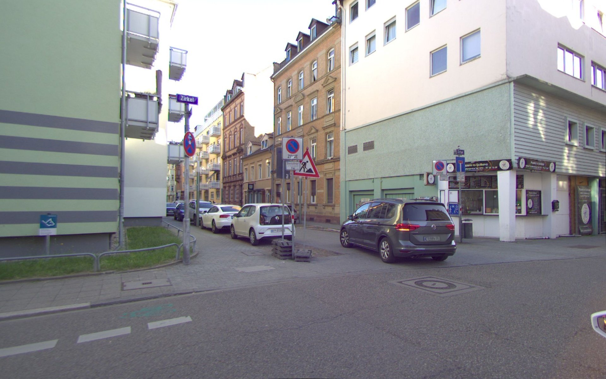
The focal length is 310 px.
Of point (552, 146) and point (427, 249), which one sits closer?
point (427, 249)

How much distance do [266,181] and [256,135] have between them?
1015 centimetres

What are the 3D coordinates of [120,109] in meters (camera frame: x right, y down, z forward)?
(-5.15, -2.20, 8.66)

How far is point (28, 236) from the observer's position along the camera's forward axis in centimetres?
747

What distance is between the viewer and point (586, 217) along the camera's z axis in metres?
16.7

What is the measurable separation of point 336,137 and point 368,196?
516cm

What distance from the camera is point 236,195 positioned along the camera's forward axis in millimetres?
42364

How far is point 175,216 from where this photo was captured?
27.2 m

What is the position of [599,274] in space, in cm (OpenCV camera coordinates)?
(593, 160, 627)

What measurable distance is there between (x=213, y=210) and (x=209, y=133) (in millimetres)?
38485

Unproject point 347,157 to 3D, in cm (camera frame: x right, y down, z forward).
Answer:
(293, -226, 2158)

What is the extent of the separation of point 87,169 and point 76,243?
6.04 feet

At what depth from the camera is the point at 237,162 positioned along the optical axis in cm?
4218

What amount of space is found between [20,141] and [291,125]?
2278 cm

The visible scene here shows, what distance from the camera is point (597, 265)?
23.4 ft

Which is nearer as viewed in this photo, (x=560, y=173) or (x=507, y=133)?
(x=507, y=133)

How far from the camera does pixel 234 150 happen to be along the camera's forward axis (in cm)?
4370

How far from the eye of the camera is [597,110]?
16.8 m

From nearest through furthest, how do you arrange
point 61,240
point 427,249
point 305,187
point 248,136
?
1. point 427,249
2. point 61,240
3. point 305,187
4. point 248,136

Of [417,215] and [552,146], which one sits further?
[552,146]

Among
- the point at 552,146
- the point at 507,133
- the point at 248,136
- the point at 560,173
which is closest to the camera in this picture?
the point at 507,133

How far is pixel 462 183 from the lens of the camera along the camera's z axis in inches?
581

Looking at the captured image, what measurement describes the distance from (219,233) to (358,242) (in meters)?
7.14
